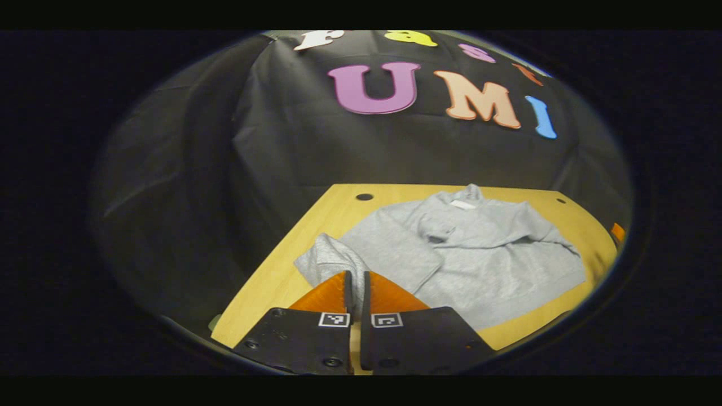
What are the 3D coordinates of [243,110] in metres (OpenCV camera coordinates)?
(-0.405, -0.379, 0.442)

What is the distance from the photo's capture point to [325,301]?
0.288ft

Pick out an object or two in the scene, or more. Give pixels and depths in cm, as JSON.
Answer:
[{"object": "grey sweatshirt", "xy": [485, 259], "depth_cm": 24.3}, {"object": "wooden table", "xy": [271, 282], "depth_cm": 23.6}]

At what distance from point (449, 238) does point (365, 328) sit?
0.296 meters

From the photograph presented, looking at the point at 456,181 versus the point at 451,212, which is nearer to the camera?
the point at 451,212

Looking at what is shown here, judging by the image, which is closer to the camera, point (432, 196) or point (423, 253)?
point (423, 253)

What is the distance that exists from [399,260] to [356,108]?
1.649 feet

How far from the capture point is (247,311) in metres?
0.175

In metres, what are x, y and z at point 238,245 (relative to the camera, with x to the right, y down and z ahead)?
(-0.452, 0.163, 0.541)

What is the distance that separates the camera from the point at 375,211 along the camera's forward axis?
42.3 centimetres

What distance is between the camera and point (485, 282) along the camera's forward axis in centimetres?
19.7

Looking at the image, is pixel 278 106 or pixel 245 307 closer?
pixel 245 307

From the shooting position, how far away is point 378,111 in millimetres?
492

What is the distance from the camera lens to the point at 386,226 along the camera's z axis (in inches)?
14.18

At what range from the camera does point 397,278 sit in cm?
23.0

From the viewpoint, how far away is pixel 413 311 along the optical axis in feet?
0.231

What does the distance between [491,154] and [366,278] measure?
70.8 centimetres

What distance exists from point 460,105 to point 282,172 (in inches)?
27.32
